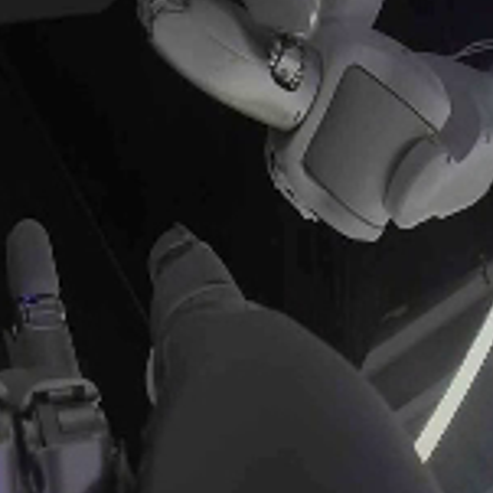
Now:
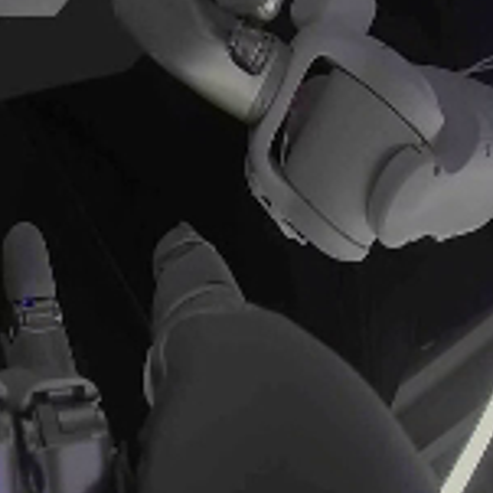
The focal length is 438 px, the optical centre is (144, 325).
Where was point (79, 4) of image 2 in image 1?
out of view
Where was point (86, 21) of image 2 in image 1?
out of view
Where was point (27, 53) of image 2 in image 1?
out of view
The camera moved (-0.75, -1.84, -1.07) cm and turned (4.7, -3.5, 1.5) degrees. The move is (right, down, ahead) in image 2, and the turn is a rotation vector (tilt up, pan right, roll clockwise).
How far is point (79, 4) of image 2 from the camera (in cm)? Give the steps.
Match in image 1: out of view, so can't triangulate
Depth by eye ~ 41.4 cm
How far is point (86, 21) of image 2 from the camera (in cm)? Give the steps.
Match in image 1: out of view, so can't triangulate
Depth by eye ~ 46.4 cm
